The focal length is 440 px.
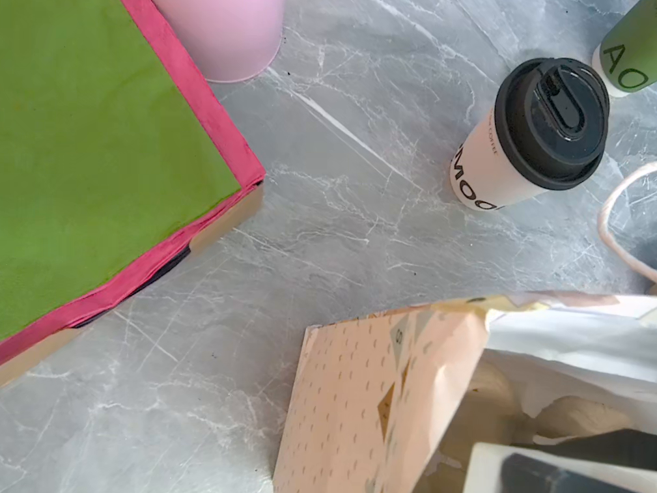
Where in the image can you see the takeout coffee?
(523,139)

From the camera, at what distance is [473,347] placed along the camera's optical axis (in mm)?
91

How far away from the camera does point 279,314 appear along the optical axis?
0.350m

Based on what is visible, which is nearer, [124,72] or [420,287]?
[124,72]

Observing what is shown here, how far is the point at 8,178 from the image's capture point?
29.5 centimetres

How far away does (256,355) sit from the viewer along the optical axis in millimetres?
342

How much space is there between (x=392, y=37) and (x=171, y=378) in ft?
1.086

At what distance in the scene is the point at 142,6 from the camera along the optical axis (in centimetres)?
31.1

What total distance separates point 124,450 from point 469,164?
0.324m

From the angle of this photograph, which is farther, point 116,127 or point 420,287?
point 420,287

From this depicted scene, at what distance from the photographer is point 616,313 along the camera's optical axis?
0.111 meters

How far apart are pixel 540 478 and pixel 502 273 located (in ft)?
1.011

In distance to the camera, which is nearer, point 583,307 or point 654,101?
point 583,307

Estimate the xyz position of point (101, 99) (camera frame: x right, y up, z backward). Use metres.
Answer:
(-0.138, 0.084, -0.308)

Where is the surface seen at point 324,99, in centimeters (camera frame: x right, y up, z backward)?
(0.0, 11.6, -39.2)

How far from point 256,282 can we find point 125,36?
171 millimetres

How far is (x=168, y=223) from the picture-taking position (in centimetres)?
29.8

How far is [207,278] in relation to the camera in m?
0.347
